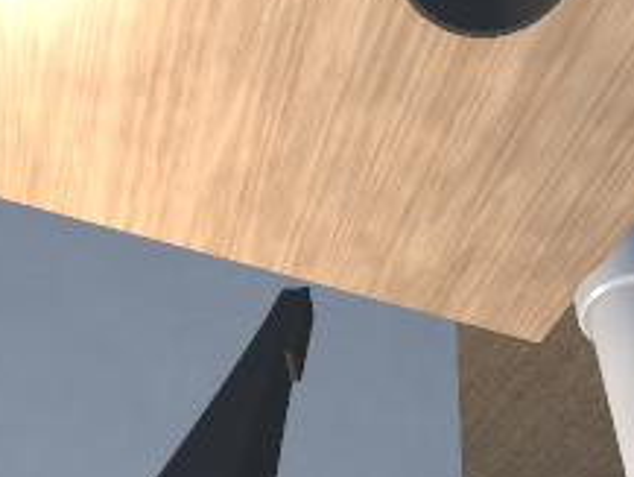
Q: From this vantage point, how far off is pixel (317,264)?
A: 501 mm
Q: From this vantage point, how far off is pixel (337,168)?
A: 433 mm
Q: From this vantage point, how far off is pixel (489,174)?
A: 417 mm
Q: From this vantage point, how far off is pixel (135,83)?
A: 409 mm
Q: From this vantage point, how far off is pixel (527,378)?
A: 1958 mm
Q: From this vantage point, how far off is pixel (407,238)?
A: 470 mm
